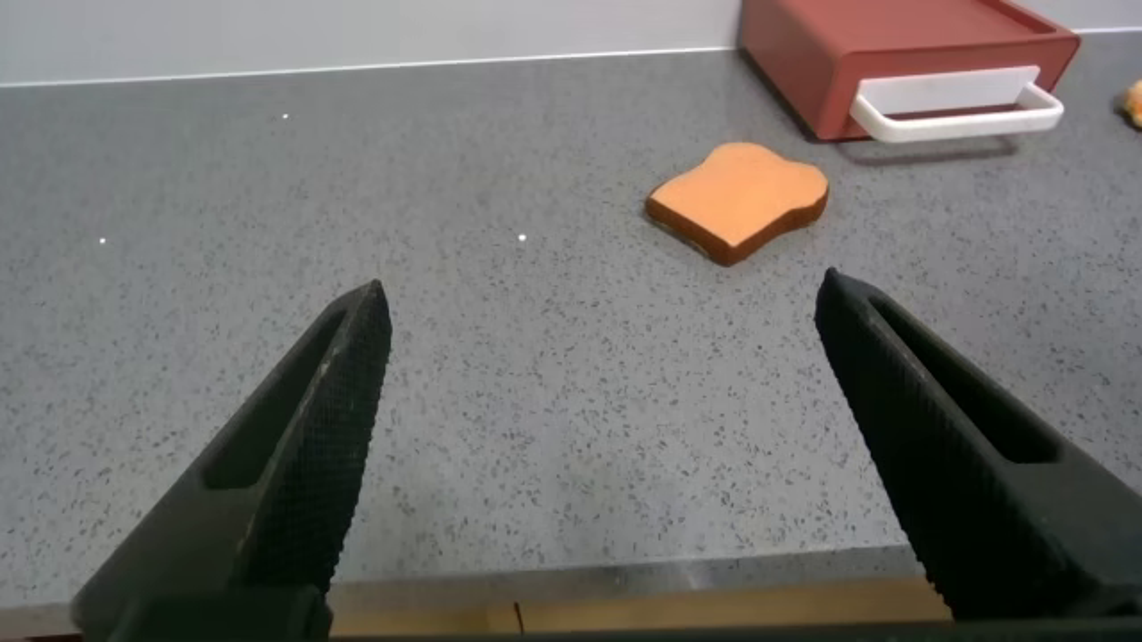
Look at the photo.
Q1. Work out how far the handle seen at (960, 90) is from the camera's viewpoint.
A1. ~19.6 inches

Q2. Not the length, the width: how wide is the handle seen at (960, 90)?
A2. ~2.1 inches

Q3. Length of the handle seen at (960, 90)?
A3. ~6.6 inches

